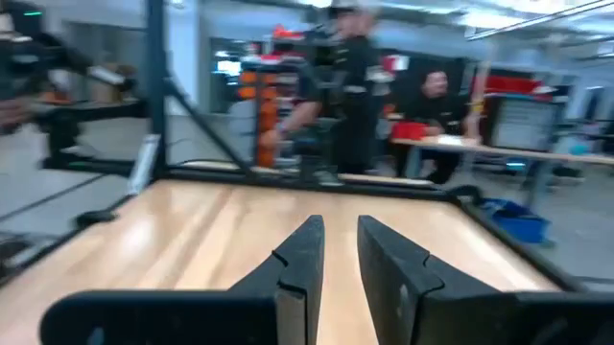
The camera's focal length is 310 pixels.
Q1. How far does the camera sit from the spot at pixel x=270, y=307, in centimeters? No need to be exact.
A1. 4cm

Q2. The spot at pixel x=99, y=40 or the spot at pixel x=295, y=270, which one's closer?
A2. the spot at pixel x=295, y=270

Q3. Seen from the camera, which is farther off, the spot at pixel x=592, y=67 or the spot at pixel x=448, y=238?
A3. the spot at pixel x=592, y=67

